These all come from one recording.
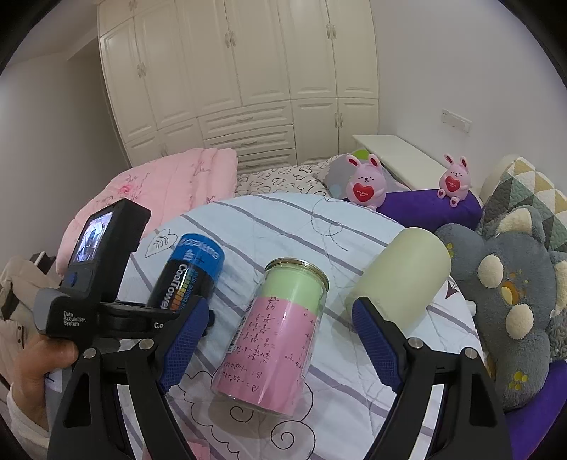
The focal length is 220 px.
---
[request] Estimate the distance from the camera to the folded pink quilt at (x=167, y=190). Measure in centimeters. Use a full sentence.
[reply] The folded pink quilt at (x=167, y=190) has a depth from the camera of 90.9 cm.
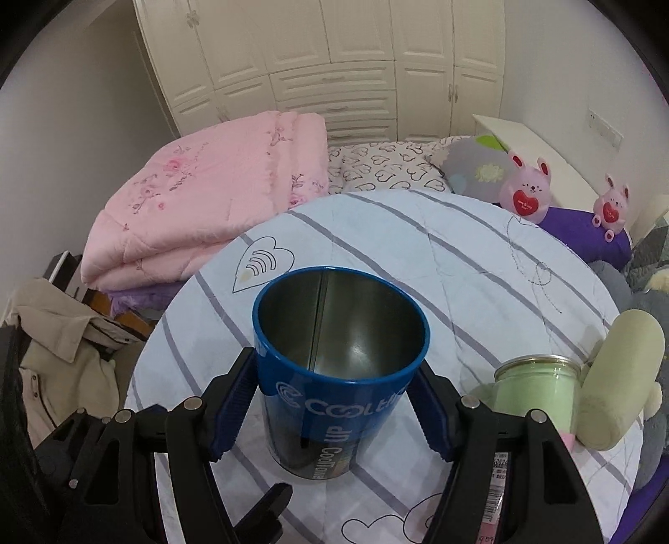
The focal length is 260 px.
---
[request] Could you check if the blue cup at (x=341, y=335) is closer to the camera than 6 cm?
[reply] No
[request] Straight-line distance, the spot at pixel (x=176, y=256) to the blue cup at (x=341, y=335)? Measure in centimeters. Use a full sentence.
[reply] From the spot at pixel (x=176, y=256) to the blue cup at (x=341, y=335) it is 70.4 cm.
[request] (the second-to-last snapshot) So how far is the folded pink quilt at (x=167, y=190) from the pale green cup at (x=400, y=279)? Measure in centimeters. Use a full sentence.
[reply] The segment joining the folded pink quilt at (x=167, y=190) and the pale green cup at (x=400, y=279) has a length of 101.2 cm.
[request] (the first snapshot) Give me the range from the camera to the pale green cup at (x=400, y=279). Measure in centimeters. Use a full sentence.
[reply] Looking through the camera, the pale green cup at (x=400, y=279) is about 16.6 cm away.
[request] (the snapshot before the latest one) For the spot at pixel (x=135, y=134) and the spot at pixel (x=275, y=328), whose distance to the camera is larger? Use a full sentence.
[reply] Of the spot at pixel (x=135, y=134) and the spot at pixel (x=275, y=328), the more remote from the camera is the spot at pixel (x=135, y=134).
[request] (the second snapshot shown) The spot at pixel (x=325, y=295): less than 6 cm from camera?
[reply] No
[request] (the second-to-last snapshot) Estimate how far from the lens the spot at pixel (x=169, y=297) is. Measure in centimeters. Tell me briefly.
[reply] The spot at pixel (x=169, y=297) sits 18.9 cm from the camera.
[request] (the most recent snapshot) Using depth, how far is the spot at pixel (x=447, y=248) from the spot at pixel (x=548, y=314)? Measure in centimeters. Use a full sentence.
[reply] Measured point to point, the spot at pixel (x=447, y=248) and the spot at pixel (x=548, y=314) are 12.2 cm apart.
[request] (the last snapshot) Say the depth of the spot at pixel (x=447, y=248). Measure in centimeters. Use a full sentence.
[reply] The spot at pixel (x=447, y=248) has a depth from the camera of 23.1 cm.
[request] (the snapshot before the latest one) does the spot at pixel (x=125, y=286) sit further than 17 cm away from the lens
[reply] Yes
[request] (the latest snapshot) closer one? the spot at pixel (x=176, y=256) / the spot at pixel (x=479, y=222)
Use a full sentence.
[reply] From the camera's viewpoint, the closer of the spot at pixel (x=176, y=256) and the spot at pixel (x=479, y=222) is the spot at pixel (x=479, y=222).
